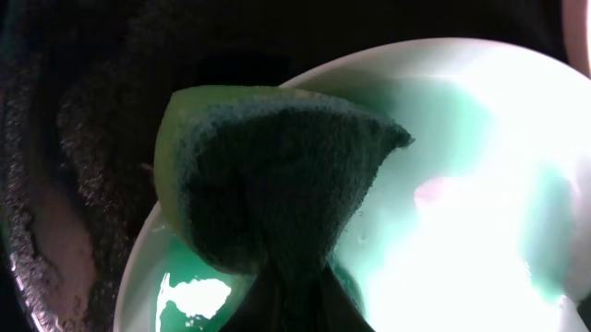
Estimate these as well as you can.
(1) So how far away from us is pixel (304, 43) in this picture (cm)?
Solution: Roughly 8.8 cm.
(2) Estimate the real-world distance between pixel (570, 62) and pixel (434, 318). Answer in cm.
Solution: Just about 10.9 cm.
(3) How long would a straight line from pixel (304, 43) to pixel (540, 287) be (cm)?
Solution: About 14.1 cm, straight-line.
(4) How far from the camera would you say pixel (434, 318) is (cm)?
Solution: 12.4 cm or so.
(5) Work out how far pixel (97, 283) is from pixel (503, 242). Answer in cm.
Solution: Approximately 15.0 cm.
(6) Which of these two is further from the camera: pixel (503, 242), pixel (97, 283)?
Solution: Pixel (503, 242) sits farther back.
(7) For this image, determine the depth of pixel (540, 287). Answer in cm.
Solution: The camera is 12.8 cm from pixel (540, 287).
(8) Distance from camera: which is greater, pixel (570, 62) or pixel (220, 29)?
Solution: pixel (570, 62)
